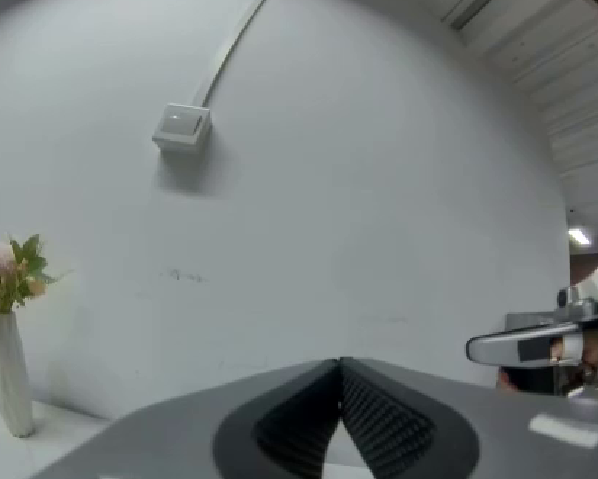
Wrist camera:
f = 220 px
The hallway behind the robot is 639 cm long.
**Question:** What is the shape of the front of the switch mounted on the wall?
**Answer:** Roughly square

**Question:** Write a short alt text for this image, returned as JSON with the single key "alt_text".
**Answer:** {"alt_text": "Wrist camera view of a pale wall with a light switch, a vase of flowers at the left and gripper fingers at the bottom."}

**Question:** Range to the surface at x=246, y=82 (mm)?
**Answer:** around 448 mm

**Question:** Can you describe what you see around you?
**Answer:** I'm facing a plain, pale wall with a switch on it and a strip of trunking running up from the switch. A white vase of flowers stands at the left, and some partly visible equipment is at the right. My dark, textured gripper fingers are at the bottom of the view.

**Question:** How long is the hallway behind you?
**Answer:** 639 cm

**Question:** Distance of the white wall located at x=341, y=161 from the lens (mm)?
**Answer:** around 464 mm

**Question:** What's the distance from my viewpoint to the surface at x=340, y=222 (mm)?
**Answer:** around 442 mm

